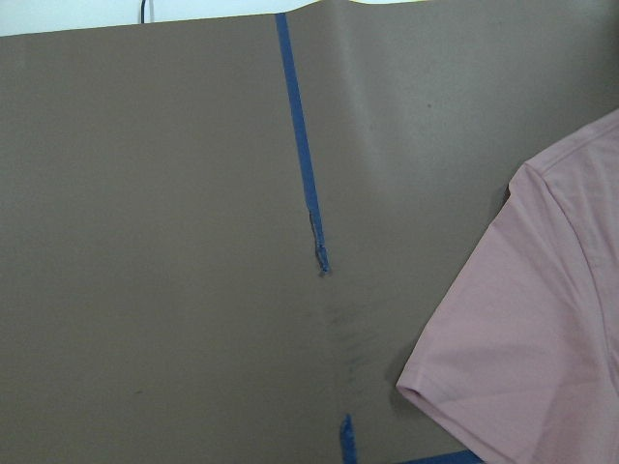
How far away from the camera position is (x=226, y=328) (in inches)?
13.36

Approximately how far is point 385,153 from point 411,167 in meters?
0.026

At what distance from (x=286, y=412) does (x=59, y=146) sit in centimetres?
28.2

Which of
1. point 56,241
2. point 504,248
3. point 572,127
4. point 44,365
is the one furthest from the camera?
point 572,127

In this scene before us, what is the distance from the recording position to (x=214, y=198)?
369 mm

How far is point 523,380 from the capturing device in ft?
1.125

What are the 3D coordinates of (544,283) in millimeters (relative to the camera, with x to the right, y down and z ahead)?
(191, 40, 367)

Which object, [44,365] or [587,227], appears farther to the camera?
[587,227]

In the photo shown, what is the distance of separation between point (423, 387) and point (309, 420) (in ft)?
0.283

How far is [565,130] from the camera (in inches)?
16.20

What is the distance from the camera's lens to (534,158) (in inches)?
15.72

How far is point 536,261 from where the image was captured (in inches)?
14.62

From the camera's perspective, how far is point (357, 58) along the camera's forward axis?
1.371 feet

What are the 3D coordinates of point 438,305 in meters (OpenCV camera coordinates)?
(0.102, 0.056, 0.356)

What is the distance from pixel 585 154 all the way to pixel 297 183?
0.263 meters

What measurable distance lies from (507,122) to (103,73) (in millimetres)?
364

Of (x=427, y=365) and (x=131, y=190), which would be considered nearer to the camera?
(x=427, y=365)

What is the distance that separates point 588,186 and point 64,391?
45.4 cm

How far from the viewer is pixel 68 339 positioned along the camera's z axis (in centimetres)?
33.0

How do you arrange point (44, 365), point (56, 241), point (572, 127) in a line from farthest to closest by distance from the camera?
point (572, 127) → point (56, 241) → point (44, 365)

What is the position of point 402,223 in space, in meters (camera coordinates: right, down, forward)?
(0.077, -0.009, 0.374)

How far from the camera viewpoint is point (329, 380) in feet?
1.095

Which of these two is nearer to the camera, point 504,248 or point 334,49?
point 504,248
